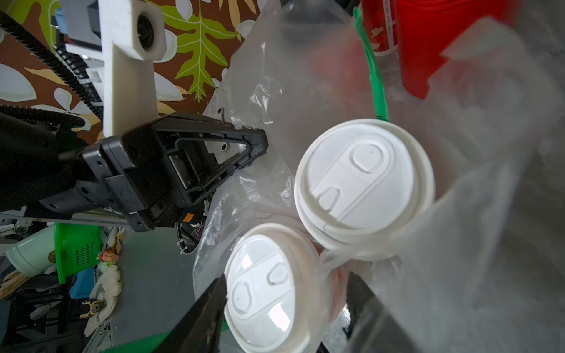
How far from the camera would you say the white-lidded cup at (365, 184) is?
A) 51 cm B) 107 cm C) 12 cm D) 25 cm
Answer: C) 12 cm
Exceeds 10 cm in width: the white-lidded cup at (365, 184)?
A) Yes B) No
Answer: B) No
